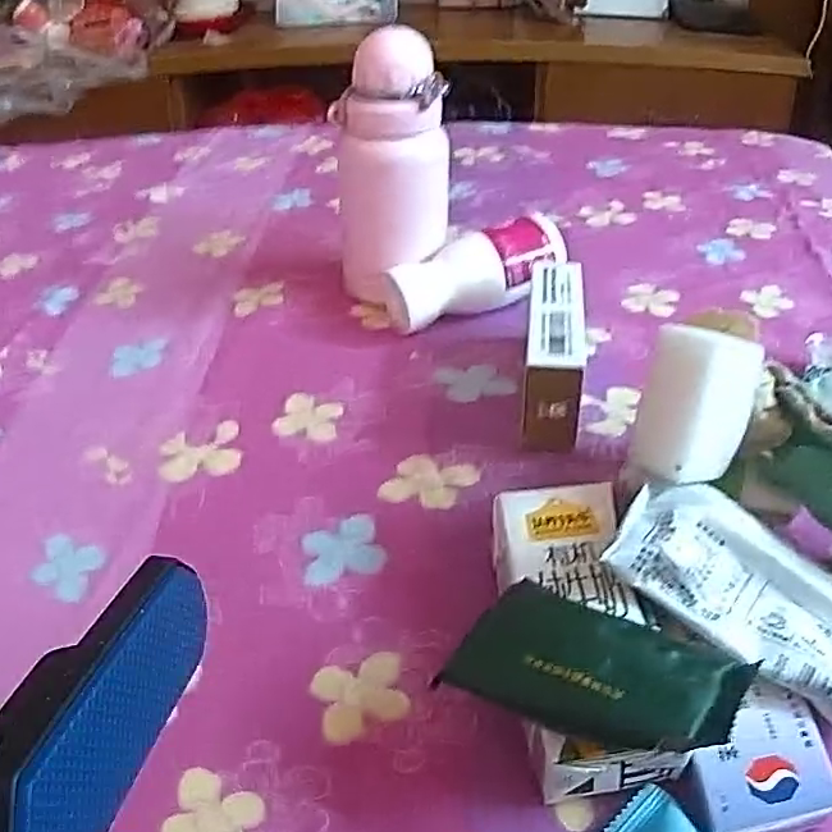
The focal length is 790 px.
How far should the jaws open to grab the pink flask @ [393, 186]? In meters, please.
0.065 m
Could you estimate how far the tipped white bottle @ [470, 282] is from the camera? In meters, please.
0.458 m
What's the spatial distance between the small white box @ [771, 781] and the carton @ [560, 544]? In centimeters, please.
11.3 cm
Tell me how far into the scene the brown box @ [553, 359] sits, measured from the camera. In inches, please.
14.1 in
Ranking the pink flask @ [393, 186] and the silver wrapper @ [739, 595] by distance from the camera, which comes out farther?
the pink flask
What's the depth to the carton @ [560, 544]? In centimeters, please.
28.0 cm
